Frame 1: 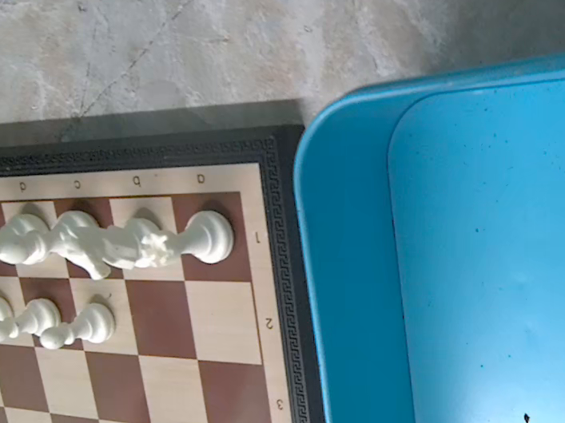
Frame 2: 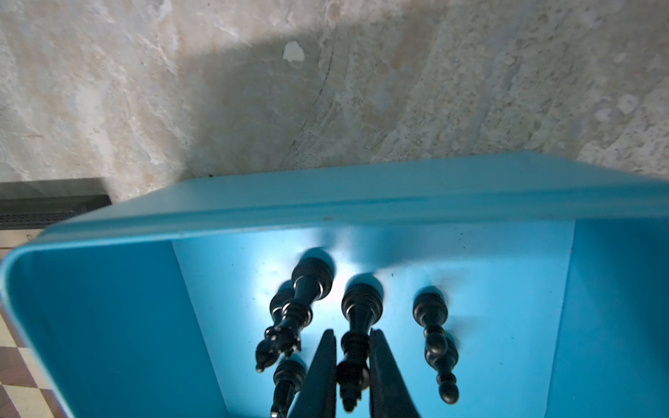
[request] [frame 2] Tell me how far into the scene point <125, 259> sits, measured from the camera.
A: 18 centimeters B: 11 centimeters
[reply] B
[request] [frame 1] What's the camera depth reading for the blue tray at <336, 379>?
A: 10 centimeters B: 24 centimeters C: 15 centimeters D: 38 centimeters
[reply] C
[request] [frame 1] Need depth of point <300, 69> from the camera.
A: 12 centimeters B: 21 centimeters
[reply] B
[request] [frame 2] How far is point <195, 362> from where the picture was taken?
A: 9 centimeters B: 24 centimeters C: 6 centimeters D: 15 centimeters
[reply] D
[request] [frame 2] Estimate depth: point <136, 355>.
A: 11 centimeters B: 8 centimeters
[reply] A
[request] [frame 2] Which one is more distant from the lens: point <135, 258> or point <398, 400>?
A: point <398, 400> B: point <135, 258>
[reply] B
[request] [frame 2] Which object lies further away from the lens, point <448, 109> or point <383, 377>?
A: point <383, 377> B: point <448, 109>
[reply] B
